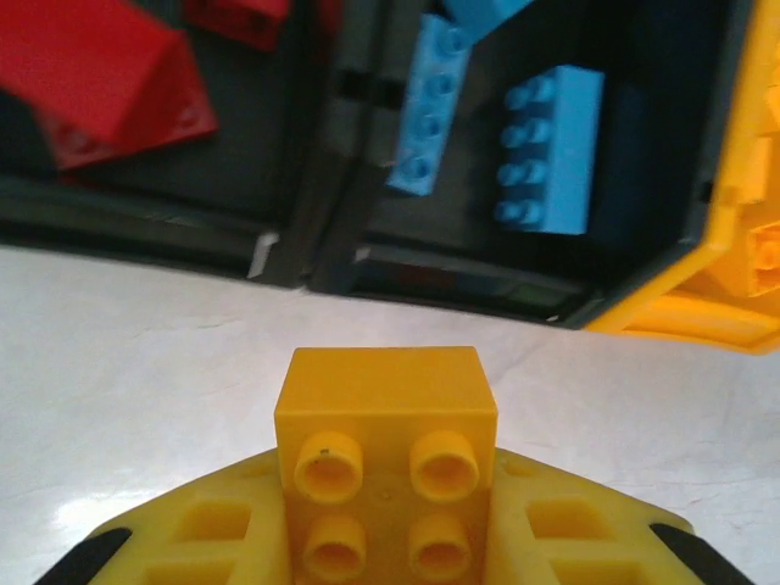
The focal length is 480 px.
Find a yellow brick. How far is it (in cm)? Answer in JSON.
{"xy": [385, 432], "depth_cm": 6.6}
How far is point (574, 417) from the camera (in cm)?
25.0
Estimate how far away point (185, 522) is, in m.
0.065
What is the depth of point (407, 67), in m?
0.116
